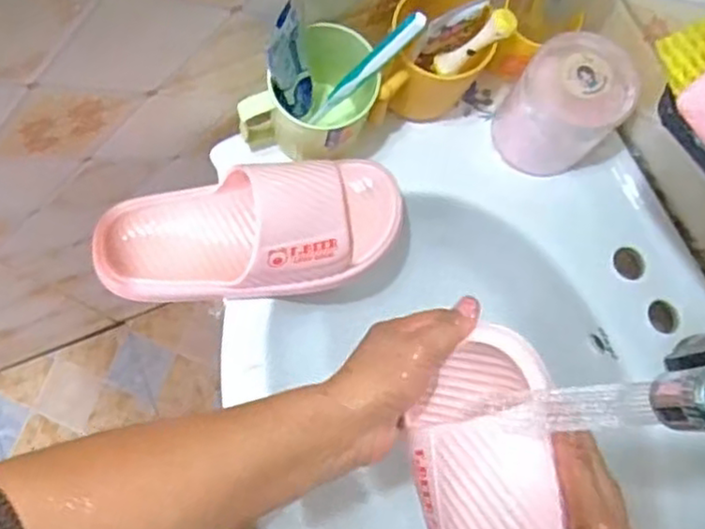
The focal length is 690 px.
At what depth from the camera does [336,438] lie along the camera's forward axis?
41.7 centimetres

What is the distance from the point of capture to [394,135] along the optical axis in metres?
0.63

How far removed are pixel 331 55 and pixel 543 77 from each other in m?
0.17

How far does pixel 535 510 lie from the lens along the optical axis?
43.9 cm

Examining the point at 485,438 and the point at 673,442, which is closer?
the point at 485,438

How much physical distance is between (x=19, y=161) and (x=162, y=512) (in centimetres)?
32.5

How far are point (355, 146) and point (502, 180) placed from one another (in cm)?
13.5

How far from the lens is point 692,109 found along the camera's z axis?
405 mm

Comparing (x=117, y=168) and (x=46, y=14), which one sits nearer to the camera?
(x=46, y=14)

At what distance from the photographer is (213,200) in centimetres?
57.5

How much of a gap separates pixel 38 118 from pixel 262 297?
0.23 m

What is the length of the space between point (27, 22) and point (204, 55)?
155mm

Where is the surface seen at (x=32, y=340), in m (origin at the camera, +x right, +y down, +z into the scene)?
(-0.546, 0.130, 1.128)

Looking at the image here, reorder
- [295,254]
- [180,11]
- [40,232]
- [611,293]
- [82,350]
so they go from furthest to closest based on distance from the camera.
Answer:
[82,350] → [40,232] → [611,293] → [295,254] → [180,11]

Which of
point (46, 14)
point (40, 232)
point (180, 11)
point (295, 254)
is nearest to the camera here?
point (46, 14)

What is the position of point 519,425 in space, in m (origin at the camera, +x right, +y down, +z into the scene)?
(0.101, 0.099, 0.457)

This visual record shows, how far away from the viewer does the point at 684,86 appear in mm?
407

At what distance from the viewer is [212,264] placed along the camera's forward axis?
57.7cm

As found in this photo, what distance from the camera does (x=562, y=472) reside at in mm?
447

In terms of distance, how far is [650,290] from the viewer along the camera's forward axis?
0.63 m

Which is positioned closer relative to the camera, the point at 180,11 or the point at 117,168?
the point at 180,11

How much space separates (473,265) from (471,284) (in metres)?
0.02

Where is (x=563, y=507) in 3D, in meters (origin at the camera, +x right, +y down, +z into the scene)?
(0.122, 0.143, 0.440)
